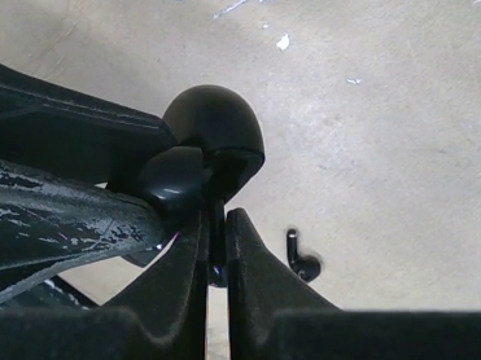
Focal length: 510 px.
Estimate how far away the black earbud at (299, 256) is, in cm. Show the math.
True size ≈ 2.8 cm
Edge pixels: (286, 239), (315, 277)
Apparent size = √((315 - 286)² + (277 - 239)²) = 48 px
Distance = focal length × true size / apparent size = 510 × 2.8 / 48 = 29.8 cm
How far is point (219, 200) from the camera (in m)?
0.14
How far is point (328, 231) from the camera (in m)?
0.28
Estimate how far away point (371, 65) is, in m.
0.23
